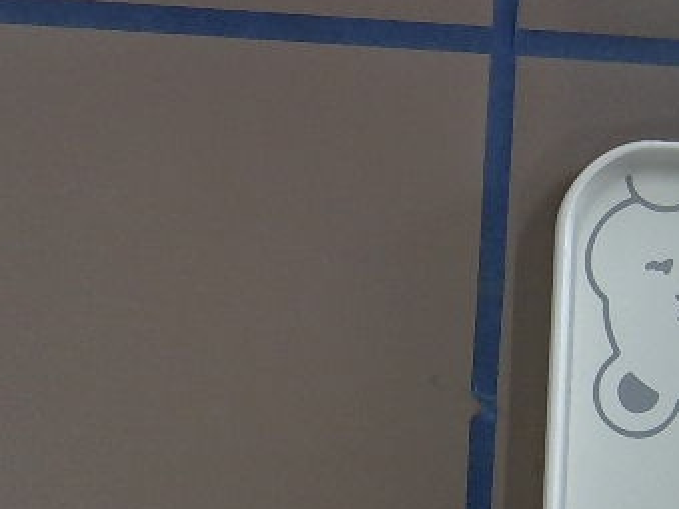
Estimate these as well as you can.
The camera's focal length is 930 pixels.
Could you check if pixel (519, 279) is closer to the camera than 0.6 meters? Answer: Yes.
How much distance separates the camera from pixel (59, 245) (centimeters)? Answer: 33.7 centimeters.
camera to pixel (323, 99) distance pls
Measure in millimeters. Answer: 346 millimeters.
